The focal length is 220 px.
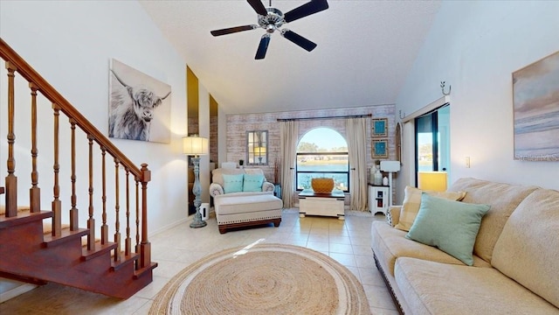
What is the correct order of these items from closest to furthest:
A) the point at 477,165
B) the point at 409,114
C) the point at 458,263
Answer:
the point at 458,263, the point at 477,165, the point at 409,114

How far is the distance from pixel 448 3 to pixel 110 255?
437 centimetres

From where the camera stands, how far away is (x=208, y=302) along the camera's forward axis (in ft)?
5.75

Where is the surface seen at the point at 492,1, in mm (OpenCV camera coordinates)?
(1939, -1421, 1984)

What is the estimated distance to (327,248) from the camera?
2760 mm

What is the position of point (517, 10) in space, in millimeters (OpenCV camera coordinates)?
(1885, -1166, 1725)

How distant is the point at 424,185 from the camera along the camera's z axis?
8.62 ft

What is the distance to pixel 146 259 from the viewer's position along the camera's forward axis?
2.05 metres

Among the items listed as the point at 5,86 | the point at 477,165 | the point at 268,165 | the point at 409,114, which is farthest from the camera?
the point at 268,165

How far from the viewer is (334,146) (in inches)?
202

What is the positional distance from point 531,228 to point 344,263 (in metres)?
1.55

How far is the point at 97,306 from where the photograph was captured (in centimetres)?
172

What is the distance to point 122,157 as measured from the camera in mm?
1879

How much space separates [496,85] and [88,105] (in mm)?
4124

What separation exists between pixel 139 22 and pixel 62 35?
3.68ft

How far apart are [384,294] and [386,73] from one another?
3.55m

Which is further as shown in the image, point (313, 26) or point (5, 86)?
point (313, 26)

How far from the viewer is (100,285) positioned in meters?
1.59

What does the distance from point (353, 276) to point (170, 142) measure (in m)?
3.25

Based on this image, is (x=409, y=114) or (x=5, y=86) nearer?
(x=5, y=86)

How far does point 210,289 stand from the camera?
1923 mm

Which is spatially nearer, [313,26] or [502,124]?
[502,124]

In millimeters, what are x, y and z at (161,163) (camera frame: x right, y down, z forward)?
(-1864, 89, 3430)
